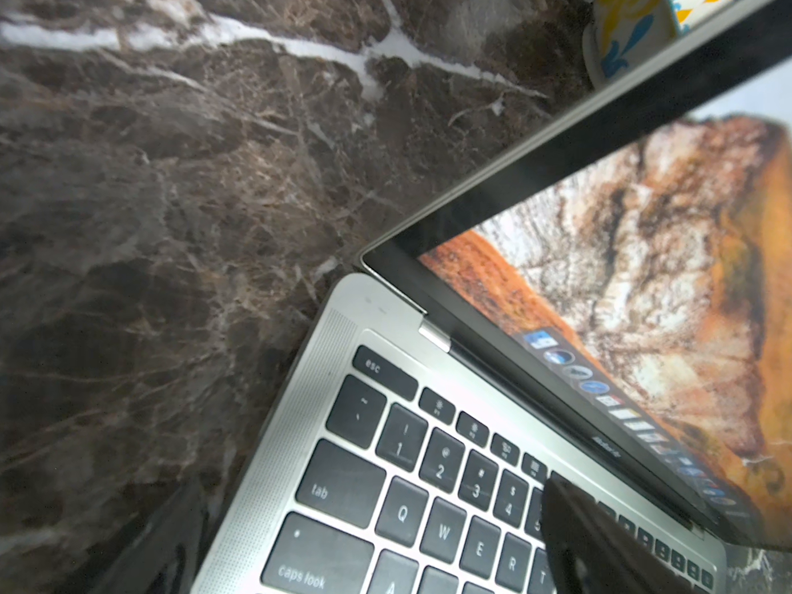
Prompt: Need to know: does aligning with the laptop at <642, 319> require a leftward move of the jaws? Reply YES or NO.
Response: NO

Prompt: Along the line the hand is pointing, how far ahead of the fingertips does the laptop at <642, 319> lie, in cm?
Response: 3.0 centimetres or so.

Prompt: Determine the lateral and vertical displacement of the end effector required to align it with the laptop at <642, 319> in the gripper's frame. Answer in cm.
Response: The gripper should go 7.6 centimetres right and 3.0 centimetres up.

